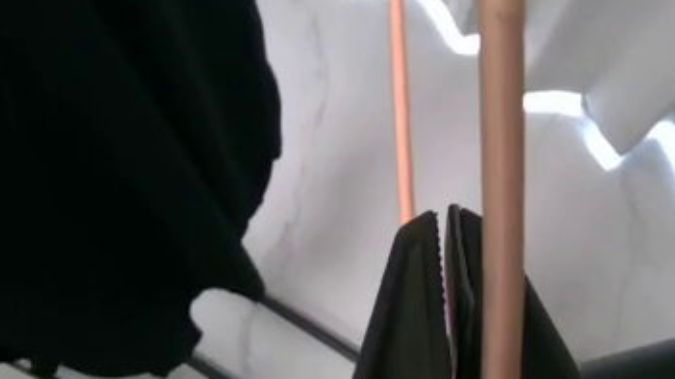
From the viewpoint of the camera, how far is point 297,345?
3.395 ft

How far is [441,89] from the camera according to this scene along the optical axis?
1.202 meters

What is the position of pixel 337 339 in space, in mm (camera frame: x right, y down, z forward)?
(1, 255, 1040)

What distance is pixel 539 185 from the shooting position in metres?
1.166

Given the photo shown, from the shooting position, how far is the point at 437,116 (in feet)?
3.928

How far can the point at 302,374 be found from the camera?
101.8 centimetres

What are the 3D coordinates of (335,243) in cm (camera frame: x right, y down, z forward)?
(-0.1, 9.7, 110.4)

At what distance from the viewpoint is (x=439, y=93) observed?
3.942ft

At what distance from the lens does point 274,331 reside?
1.043 m

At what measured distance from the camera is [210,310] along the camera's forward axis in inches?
41.45

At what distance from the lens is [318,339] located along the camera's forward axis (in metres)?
1.040
